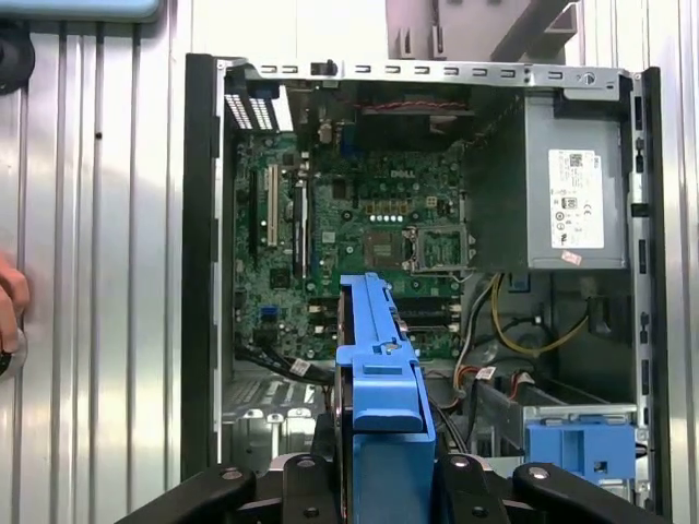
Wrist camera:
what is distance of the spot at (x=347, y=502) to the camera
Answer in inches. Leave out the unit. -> 4.6
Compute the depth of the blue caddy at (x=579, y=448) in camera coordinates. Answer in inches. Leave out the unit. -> 12.6
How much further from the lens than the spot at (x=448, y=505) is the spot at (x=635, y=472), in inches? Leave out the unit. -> 8.8
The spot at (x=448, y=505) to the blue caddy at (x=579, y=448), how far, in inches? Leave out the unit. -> 11.1
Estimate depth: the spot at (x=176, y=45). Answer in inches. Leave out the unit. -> 19.2
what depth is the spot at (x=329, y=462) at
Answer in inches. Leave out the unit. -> 4.6
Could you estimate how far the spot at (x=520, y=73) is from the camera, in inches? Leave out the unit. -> 12.8
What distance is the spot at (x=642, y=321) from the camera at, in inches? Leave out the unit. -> 12.8
